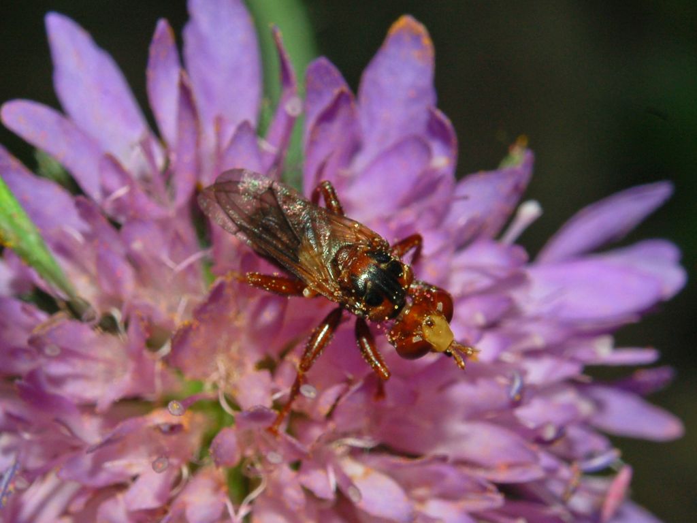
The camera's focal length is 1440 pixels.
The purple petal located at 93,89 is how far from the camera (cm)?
5.2
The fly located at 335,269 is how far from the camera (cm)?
4.8
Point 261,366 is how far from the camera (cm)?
5.0
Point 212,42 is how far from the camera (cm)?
5.3
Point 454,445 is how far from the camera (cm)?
5.1
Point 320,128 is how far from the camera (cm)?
5.0
